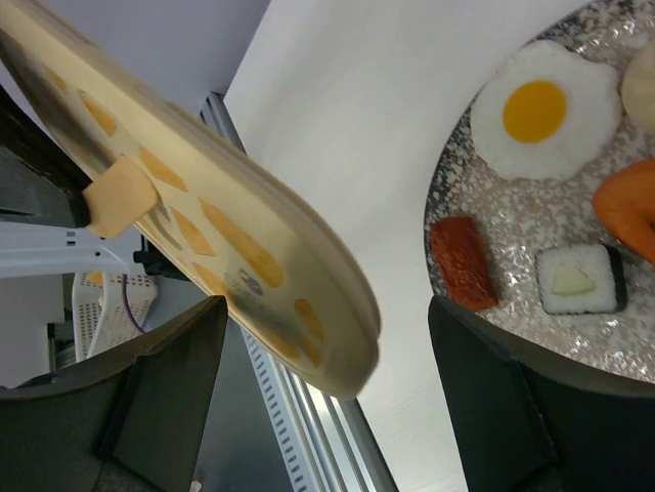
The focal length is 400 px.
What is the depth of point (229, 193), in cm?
9.4
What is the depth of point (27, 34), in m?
0.111
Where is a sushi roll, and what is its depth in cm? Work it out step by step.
Location: (580, 281)
Endpoints: (579, 245), (583, 313)
Size in the image = sqrt((583 - 579)**2 + (313 - 245)**2) = 68 px
Physical size ~ 3.9 cm
Depth = focal length * physical size / size in the image = 400 * 3.9 / 68 = 22.9 cm
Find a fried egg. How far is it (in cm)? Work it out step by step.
Location: (544, 117)
Endpoints: (500, 68), (594, 157)
Size in the image = sqrt((594 - 500)**2 + (157 - 68)**2) = 129 px
Physical size ~ 8.7 cm
Depth = focal length * physical size / size in the image = 400 * 8.7 / 129 = 27.0 cm
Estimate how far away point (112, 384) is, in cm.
7.2
